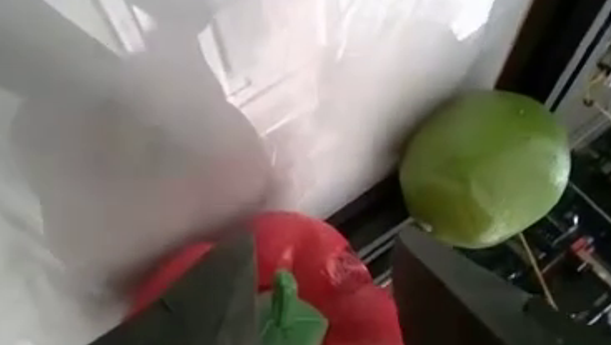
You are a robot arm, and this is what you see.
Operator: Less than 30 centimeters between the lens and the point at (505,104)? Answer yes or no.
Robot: yes
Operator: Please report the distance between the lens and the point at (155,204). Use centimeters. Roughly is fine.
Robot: 13 centimeters
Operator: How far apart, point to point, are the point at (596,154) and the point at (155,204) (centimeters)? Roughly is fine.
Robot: 521 centimeters
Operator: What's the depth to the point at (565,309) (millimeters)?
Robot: 3766 millimeters
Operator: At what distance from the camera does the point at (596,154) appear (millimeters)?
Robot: 4709 millimeters
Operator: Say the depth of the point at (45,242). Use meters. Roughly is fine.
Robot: 0.11 meters
